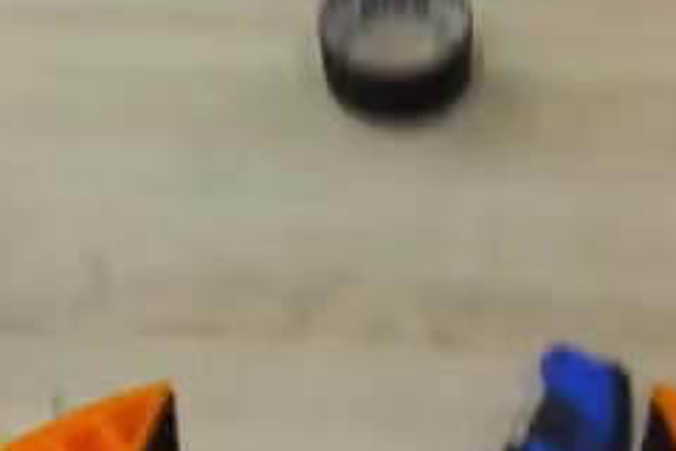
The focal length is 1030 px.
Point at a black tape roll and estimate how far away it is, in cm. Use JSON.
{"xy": [392, 26], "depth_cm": 55.6}
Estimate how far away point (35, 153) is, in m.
0.58
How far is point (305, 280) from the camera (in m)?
0.54
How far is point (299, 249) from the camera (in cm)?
54.6
